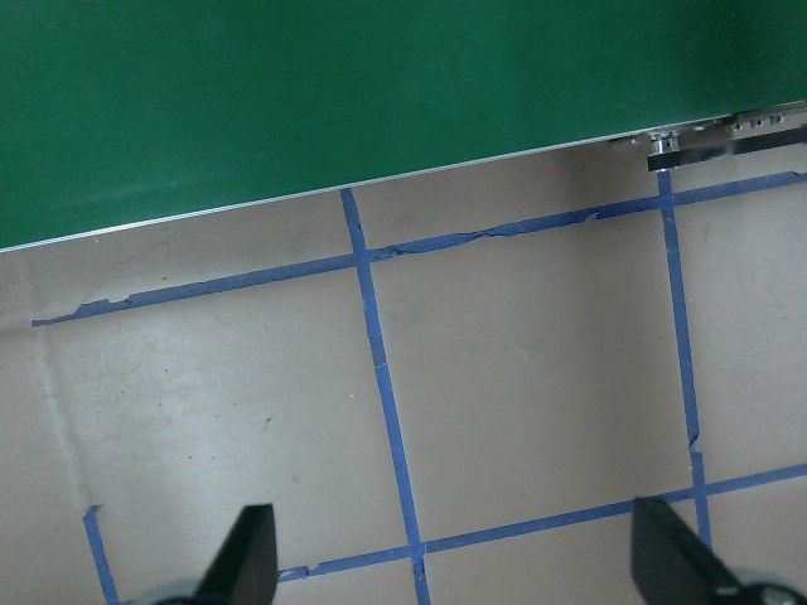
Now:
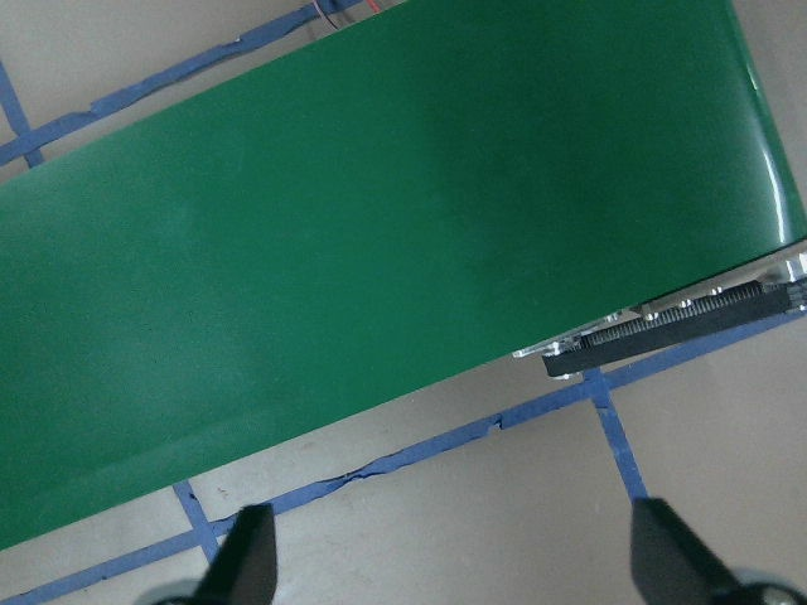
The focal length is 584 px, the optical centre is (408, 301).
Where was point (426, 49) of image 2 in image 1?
out of view
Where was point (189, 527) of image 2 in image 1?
[351, 251]
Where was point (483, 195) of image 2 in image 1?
[658, 18]
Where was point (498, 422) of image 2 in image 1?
[595, 213]
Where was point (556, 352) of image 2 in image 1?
[660, 152]
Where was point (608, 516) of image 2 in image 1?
[653, 296]
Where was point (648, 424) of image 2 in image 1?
[694, 235]
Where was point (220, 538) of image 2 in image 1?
[372, 263]
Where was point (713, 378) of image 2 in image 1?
[743, 211]
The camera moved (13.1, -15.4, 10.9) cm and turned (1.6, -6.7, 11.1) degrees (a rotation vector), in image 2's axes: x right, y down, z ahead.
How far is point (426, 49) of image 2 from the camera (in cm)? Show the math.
In image 1: out of view, so can't triangulate
Depth: about 23.7 cm
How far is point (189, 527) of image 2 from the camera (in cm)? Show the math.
In image 1: (351, 251)
Lens distortion: small
Without the rotation = (351, 251) rotated by (-1.6, 6.7, -11.1) degrees = (412, 273)
Parallax in y = 273 - 527 = -254 px
Pixels from centre = 273 - 301 = -28 px
Depth = (focal length * move down - pixels from centre * move ahead) / parallax = (584 * (-15.4) - (-28) * 10.9) / (-254) = (-8993.6 - (-305.2)) / (-254) = -8688.4 / (-254) = 34.2 cm
